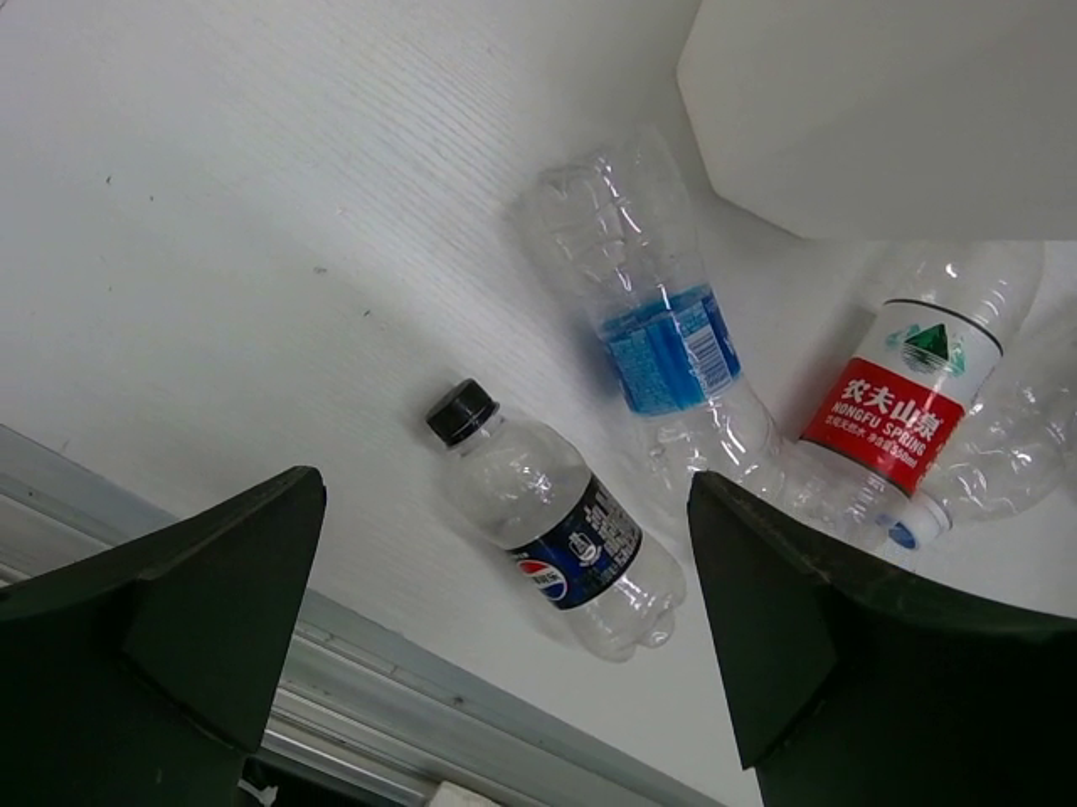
Which one could be packed into the other's tight-fitting case, the black cap near <458, 416> or the bottle near <522, 483>? The black cap
Comparing the black cap near <458, 416> with the bottle near <522, 483>, is it an error to call the black cap near <458, 416> the smaller one? No
